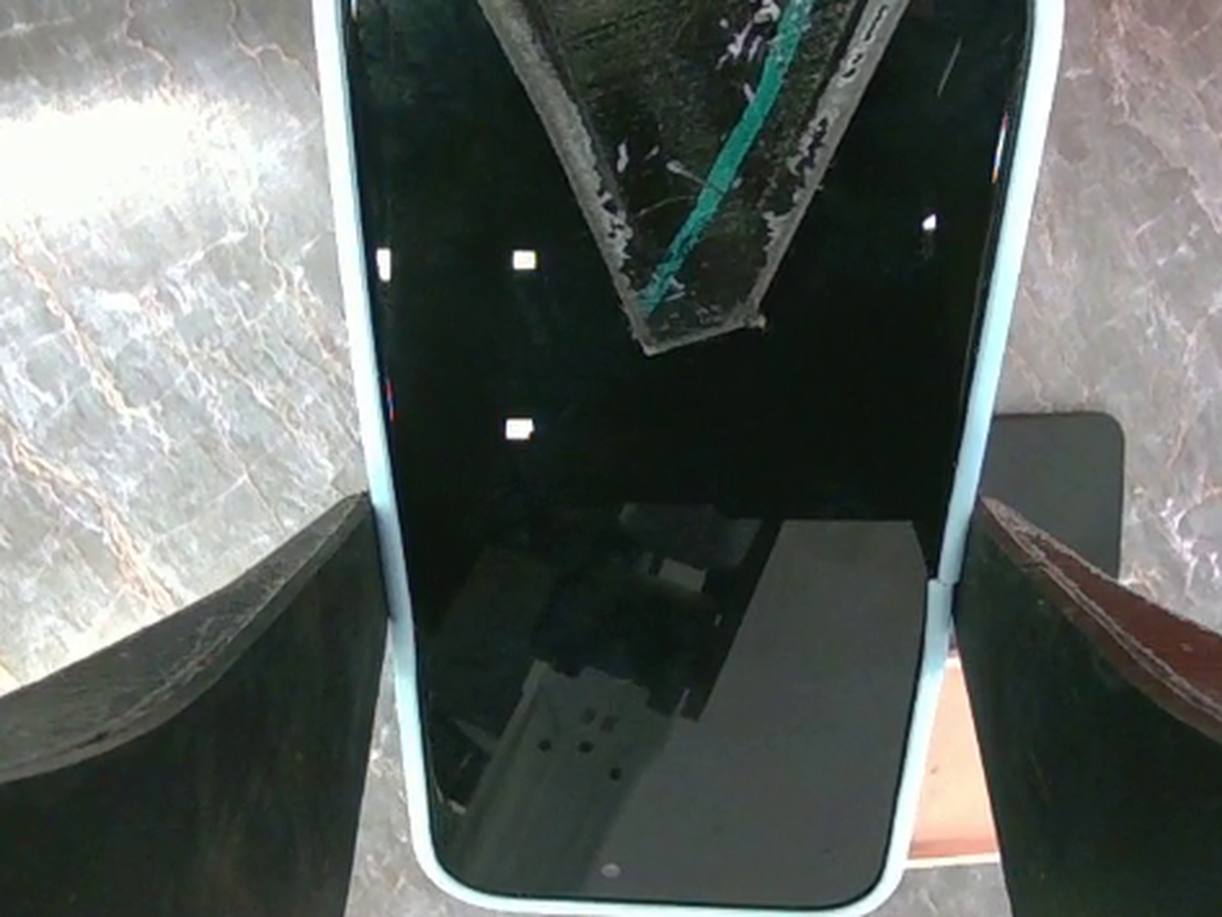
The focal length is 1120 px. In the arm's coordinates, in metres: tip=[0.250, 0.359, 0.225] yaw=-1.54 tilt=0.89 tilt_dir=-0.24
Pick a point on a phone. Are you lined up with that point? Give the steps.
Phone: at (670, 520)
Spot straight below the gripper: (677, 524)
Gap right in the picture: about -0.004 m
Gap up in the picture: about 0.002 m
Picture right, in the arm's axes = (cos(yaw), sin(yaw)) = (cos(-1.54), sin(-1.54)) = (0.031, -1.000)
Picture up, in the arm's axes = (-sin(yaw), cos(yaw)) = (1.000, 0.031)
Move = gap right * picture right + gap up * picture up = -0.004 * (0.031, -1.000) + 0.002 * (1.000, 0.031) = (0.002, 0.004) m
New position = tip + move = (0.250, 0.359) + (0.002, 0.004) = (0.252, 0.363) m
Distance to move = sqrt(0.002^2 + 0.004^2) = 0.004 m
Lined up (within 0.02 m)? 0.004 < 0.02, so yes
